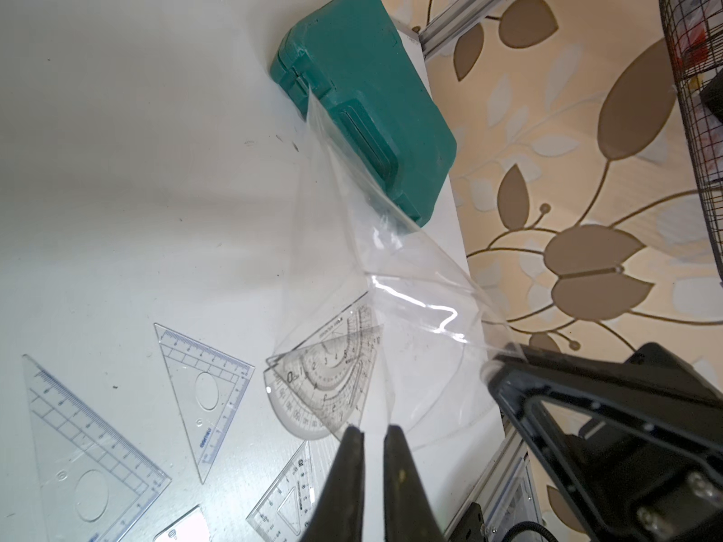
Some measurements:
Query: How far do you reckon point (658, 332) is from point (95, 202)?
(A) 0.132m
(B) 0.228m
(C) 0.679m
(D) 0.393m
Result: (C) 0.679m
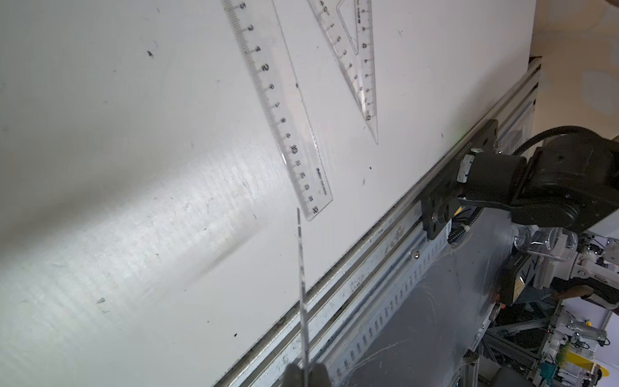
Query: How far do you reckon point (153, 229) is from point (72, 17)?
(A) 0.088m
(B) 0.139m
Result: (A) 0.088m
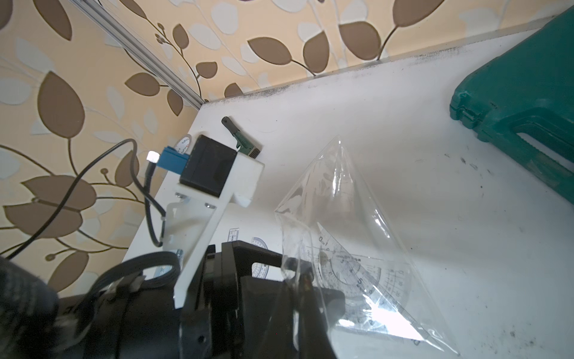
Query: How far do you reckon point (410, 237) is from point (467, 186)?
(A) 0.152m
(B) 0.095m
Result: (B) 0.095m
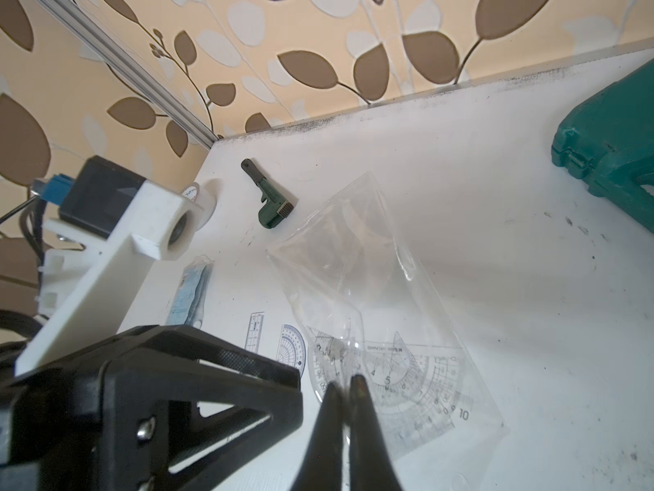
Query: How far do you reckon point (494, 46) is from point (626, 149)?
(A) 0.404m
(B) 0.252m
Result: (B) 0.252m
